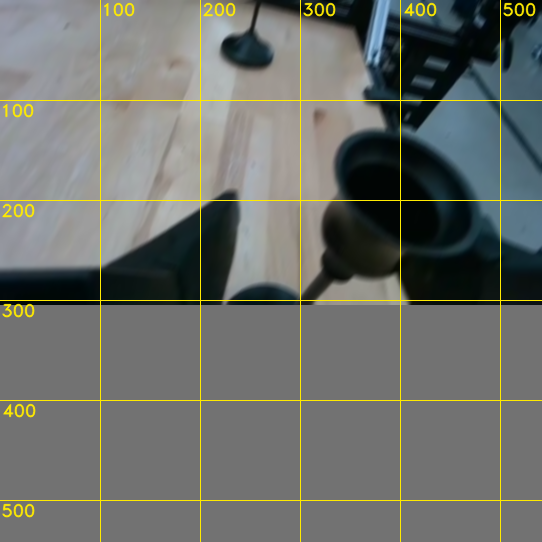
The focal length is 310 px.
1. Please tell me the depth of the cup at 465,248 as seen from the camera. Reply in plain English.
The cup at 465,248 lies at roughly 0.063 m from the camera.
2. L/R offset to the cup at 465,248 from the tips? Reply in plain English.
The left/right displacement of the cup at 465,248 relative to the tool tip is 0.029 m right.
